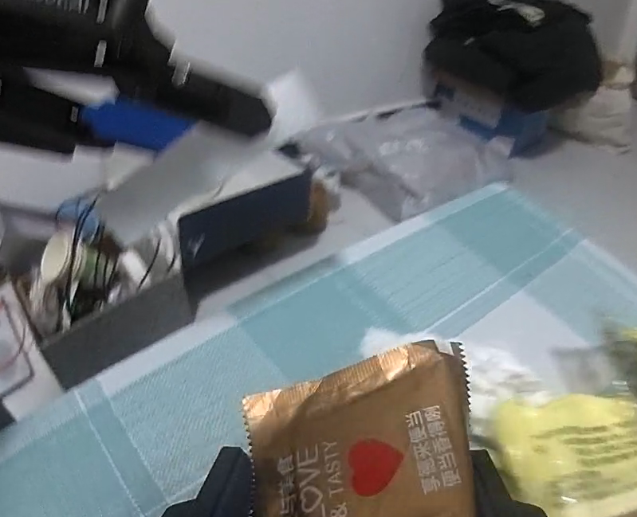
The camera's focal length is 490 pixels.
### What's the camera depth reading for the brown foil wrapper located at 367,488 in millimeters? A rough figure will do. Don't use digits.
One hundred millimetres.

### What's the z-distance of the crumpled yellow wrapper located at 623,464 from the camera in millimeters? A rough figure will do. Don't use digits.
One hundred forty-six millimetres.

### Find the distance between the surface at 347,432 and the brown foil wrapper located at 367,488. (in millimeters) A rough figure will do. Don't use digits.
Fourteen millimetres.

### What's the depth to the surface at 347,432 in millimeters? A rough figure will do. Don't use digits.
One hundred nine millimetres.

